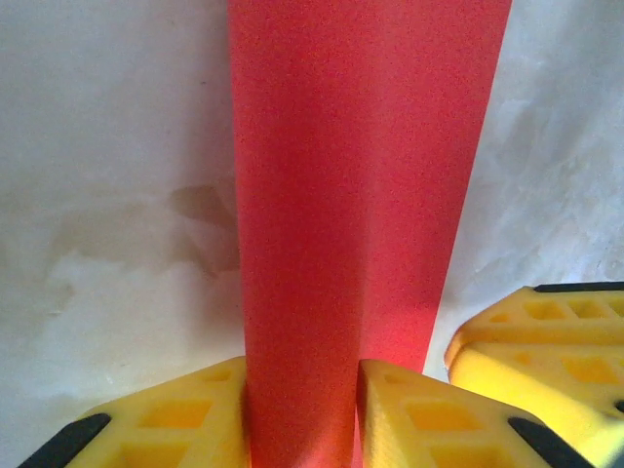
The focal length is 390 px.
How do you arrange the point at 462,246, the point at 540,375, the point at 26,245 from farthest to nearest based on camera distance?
the point at 462,246, the point at 540,375, the point at 26,245

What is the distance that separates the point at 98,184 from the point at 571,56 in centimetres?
16.6

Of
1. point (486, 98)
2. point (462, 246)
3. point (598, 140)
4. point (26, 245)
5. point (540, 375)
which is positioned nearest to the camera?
point (26, 245)

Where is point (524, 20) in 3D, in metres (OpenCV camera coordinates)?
(0.068, -0.067, 0.118)

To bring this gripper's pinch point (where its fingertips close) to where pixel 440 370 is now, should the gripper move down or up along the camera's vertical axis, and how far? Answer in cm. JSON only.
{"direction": "down", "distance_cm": 2.3}

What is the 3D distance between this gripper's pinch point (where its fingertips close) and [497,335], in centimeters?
5.8

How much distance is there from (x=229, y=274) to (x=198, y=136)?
1.21 inches

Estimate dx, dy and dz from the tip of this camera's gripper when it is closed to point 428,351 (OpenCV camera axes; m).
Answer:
(0.049, 0.012, 0.060)

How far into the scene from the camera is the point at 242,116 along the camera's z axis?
0.229 ft

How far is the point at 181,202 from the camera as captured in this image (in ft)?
0.241

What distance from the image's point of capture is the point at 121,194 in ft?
0.218

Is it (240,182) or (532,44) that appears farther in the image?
(532,44)

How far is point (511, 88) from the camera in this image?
126 mm

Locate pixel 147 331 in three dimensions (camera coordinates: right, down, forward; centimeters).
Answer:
(-3.2, 1.9, 7.8)

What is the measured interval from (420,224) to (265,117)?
6.6cm

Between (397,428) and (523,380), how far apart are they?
0.051 m

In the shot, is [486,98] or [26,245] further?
[486,98]

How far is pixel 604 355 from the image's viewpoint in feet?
0.317

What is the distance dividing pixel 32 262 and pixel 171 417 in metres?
0.037

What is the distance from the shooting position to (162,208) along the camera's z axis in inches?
2.82

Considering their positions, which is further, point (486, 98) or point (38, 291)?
point (486, 98)

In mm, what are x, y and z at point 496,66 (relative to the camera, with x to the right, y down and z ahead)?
(59, -53, 117)

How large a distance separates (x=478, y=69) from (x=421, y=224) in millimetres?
47

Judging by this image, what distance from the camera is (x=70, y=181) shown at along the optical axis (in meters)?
0.061

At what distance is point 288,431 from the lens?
0.084 meters

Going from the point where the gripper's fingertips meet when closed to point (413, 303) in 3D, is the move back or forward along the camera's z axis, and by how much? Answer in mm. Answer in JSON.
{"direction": "forward", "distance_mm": 34}

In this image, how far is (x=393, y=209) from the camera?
106 mm
